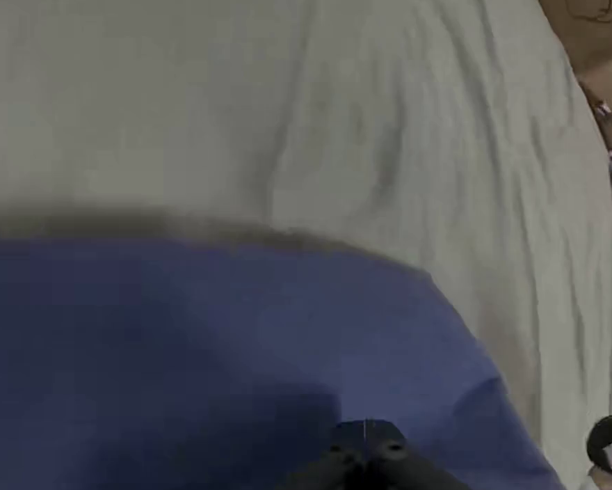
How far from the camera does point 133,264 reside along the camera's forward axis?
134mm

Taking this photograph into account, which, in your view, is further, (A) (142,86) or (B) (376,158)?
(B) (376,158)

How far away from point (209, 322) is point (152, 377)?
0.03 metres

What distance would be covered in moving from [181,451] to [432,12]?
0.36m

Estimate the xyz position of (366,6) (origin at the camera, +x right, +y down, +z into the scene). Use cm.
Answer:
(3.7, -16.6, 24.2)

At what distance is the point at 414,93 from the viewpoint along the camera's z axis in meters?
0.24

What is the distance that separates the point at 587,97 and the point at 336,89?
711 millimetres

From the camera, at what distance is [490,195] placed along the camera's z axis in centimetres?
26.1

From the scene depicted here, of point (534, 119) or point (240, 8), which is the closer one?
point (240, 8)

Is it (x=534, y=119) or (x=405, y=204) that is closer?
(x=405, y=204)

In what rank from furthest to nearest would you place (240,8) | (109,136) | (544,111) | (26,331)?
(544,111) > (240,8) > (109,136) > (26,331)

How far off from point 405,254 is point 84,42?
0.587 ft

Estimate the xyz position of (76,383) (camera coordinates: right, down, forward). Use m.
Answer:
(-0.078, 0.044, 0.113)

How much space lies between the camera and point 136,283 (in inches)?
5.25

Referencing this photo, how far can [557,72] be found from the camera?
505 millimetres

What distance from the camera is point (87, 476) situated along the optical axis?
10.5 cm

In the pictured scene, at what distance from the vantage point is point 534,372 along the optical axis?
0.798ft

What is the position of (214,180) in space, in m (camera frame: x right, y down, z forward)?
(-0.036, -0.025, 0.152)

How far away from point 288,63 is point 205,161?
0.249ft

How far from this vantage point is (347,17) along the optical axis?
22.6 centimetres

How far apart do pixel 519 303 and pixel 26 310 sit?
0.28 meters

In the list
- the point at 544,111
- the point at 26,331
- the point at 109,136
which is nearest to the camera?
the point at 26,331

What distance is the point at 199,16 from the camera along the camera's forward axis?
16.8 centimetres
